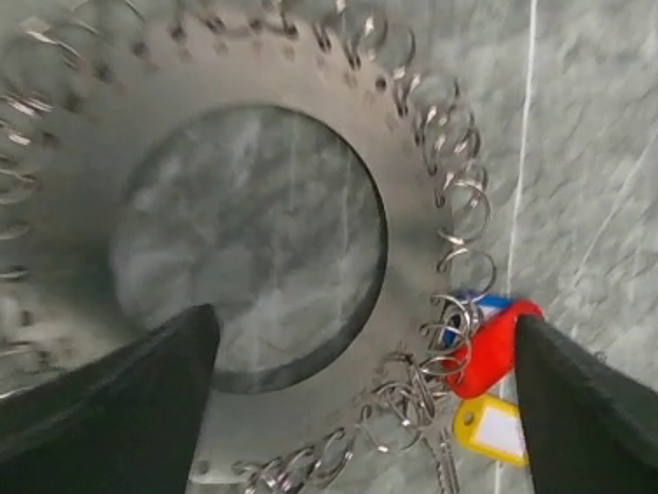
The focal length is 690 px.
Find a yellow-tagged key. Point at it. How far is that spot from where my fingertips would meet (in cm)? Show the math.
Where the fingertips would meet: pixel (361, 323), depth ≈ 14.9 cm
Yellow-tagged key: pixel (486, 425), depth ≈ 26.6 cm
Forward = object depth - fingertip depth = 26.6 - 14.9 = 11.7 cm
Right of the fingertips ≈ 4.4 cm
Down from the fingertips ≈ 5.4 cm
Total distance = √(forward² + right² + down²) = √(11.7² + 4.4² + 5.4²) = 13.6 cm
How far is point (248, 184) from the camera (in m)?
0.20
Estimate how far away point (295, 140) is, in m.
0.21
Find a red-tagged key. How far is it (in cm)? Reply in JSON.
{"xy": [493, 343], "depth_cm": 25.5}
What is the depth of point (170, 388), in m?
0.12
